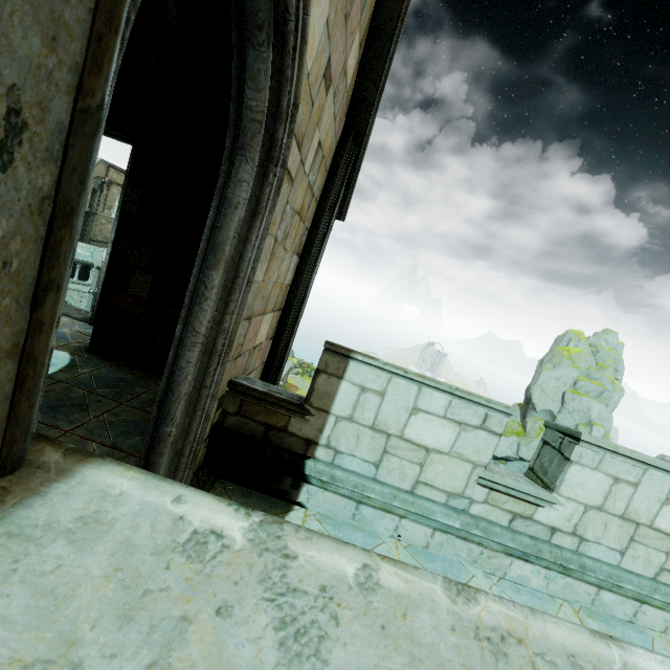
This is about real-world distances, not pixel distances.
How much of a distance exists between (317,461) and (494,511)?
2129 millimetres

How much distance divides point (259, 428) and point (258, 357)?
4.66 feet

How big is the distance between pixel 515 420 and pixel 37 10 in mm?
47983

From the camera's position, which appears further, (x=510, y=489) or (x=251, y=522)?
(x=510, y=489)

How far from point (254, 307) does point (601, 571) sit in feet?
16.3

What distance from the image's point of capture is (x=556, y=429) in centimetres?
410

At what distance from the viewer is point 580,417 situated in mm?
35406

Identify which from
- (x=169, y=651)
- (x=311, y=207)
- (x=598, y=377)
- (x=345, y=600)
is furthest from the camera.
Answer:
(x=598, y=377)

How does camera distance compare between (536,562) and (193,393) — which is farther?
(536,562)

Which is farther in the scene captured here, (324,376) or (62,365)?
(62,365)

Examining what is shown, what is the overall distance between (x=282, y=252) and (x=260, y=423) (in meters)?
2.08

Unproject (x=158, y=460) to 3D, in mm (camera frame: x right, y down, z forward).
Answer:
(-1615, 1145, 3066)

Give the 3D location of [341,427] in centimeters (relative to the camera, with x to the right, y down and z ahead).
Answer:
(8, 105, 381)

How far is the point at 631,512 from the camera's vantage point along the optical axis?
3.79m

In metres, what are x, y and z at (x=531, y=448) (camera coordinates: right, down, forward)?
(20.64, 11.94, 35.22)

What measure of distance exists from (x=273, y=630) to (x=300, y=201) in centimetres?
421

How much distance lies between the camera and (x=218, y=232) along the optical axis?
2.75 m

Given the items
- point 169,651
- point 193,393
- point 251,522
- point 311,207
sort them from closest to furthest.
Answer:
point 169,651 → point 251,522 → point 193,393 → point 311,207

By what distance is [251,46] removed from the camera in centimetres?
221

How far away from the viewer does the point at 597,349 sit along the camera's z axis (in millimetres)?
45094

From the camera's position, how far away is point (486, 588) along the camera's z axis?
3.72m

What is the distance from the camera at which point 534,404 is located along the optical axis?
38438mm

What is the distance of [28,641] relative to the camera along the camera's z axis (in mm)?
540
